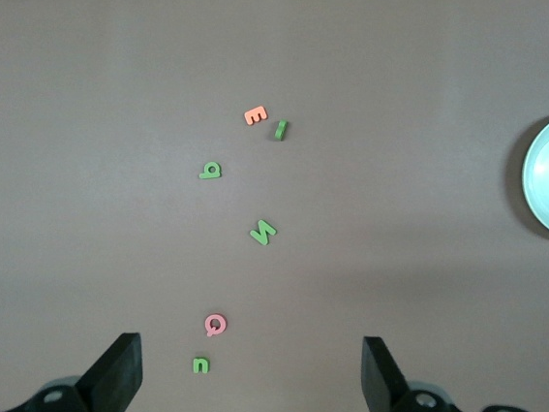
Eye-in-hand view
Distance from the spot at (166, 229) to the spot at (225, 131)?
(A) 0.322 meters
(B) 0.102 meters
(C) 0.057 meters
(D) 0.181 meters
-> D
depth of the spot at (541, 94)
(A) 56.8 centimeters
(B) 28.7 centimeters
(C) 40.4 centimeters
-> A
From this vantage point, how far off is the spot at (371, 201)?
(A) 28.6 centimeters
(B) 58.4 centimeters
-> B
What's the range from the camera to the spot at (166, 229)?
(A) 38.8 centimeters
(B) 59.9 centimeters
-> B
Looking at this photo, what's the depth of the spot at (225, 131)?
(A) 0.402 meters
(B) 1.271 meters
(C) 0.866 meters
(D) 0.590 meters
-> D
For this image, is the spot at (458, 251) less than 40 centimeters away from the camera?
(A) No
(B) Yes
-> A
